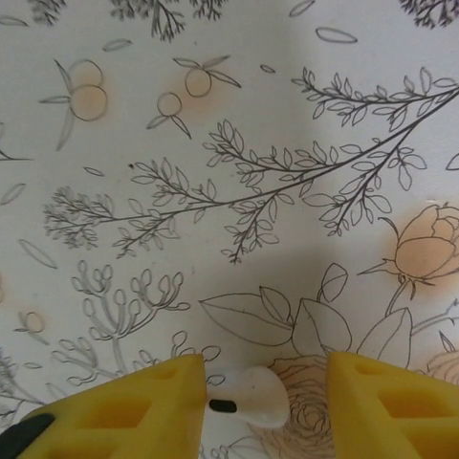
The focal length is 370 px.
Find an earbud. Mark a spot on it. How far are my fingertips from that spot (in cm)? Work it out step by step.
Where the fingertips would meet: pixel (266, 371), depth ≈ 9.3 cm
Earbud: pixel (251, 398), depth ≈ 10.2 cm
Ahead = object depth − fingertip depth = 10.2 − 9.3 = 0.9 cm
Right of the fingertips ≈ -0.4 cm
Down from the fingertips ≈ 1.1 cm
Distance = √(ahead² + right² + down²) = √(0.9² + (-0.4)² + 1.1²) = 1.5 cm
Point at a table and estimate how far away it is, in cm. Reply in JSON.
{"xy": [383, 115], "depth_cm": 8.2}
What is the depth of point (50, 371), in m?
0.119
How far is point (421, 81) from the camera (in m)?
0.079
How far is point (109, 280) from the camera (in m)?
0.107
